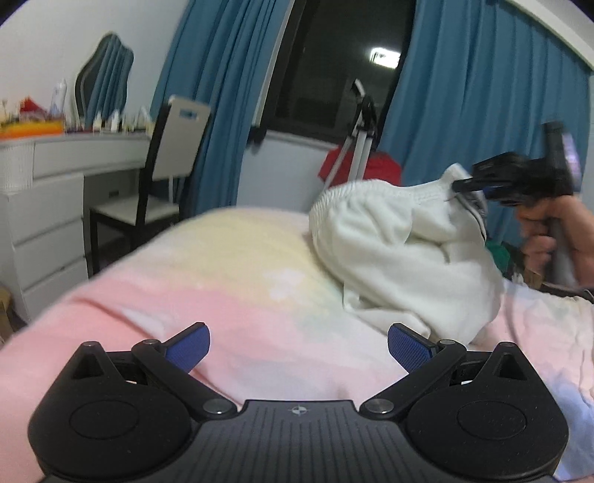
Query: Judging from the image, how far is the spot at x=326, y=121 from the pink bed at x=207, y=282 in meters? Leave out the unit.
Result: 1.73
Query: How distant is the spot at x=385, y=125 from the spot at x=453, y=213 in meters? Leave out the unit.
Result: 1.41
Query: Distance of the pink bed at x=207, y=282 from camera < 0.2 m? Yes or no?
Result: No
Query: Which one's nearer, the spot at x=385, y=125 or the spot at x=253, y=188?
Result: spot at x=385, y=125
Query: The spot at x=213, y=74 — depth in meters? Leave out the unit.
Result: 1.53
